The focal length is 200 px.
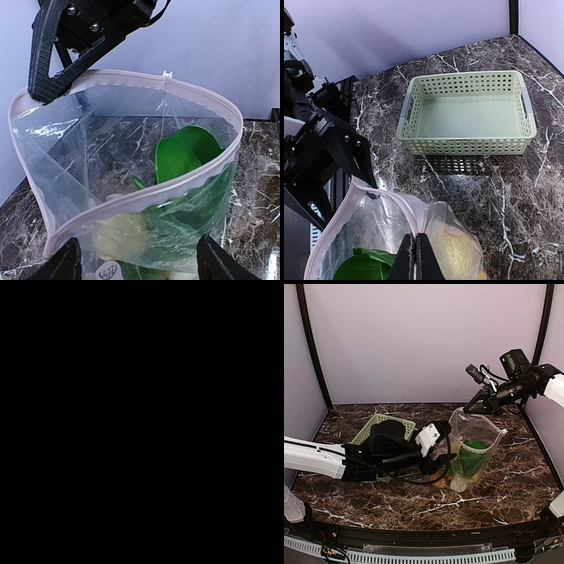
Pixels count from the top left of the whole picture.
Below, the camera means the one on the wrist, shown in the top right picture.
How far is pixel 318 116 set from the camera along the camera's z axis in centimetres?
17.8

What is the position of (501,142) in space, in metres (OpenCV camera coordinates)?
(0.154, 0.004, 0.379)

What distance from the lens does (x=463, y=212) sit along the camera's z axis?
1.265 feet

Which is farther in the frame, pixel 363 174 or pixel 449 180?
pixel 449 180

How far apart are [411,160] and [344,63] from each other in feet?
1.715

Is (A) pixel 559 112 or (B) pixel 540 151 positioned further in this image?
(A) pixel 559 112

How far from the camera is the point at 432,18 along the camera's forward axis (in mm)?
656

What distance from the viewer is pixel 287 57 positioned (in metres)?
0.243

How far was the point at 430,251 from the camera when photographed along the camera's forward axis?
0.075 meters

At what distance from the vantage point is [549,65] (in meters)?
0.559

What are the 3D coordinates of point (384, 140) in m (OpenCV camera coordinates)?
(-0.107, 0.001, 0.540)

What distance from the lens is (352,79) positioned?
76.7 centimetres

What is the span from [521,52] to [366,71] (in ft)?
2.013

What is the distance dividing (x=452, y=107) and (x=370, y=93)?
0.305 meters

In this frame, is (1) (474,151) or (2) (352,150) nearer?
(2) (352,150)

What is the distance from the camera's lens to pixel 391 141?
531mm

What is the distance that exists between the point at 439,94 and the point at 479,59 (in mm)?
231
